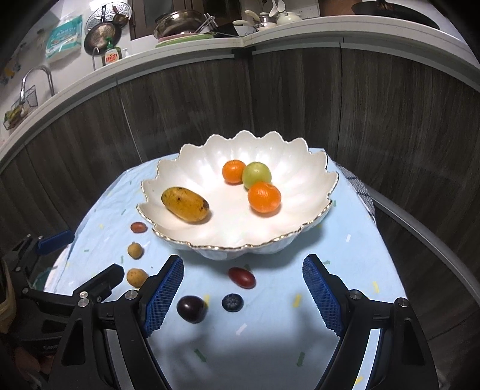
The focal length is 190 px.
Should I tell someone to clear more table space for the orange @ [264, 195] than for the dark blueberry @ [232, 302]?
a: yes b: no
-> a
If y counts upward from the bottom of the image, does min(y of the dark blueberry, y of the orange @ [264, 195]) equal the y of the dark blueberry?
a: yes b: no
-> a
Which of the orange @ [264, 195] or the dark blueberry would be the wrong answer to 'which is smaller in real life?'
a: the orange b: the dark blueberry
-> a
